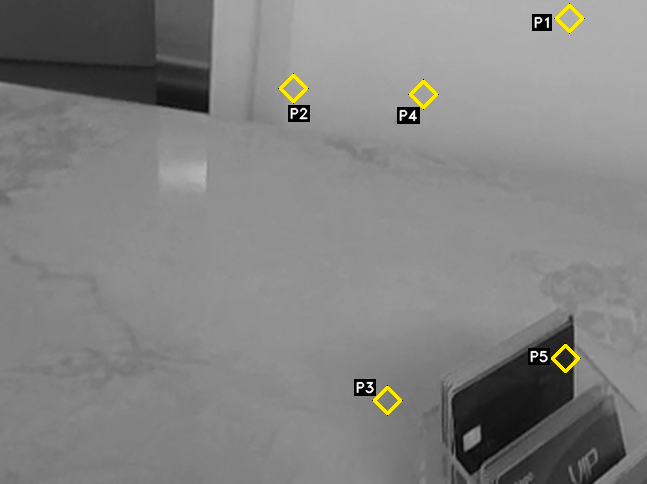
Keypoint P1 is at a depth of 603 mm.
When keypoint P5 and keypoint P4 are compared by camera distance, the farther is keypoint P4.
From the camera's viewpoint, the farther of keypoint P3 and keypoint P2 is keypoint P2.
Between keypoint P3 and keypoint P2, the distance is 352 mm.
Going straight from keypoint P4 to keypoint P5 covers 358 mm.
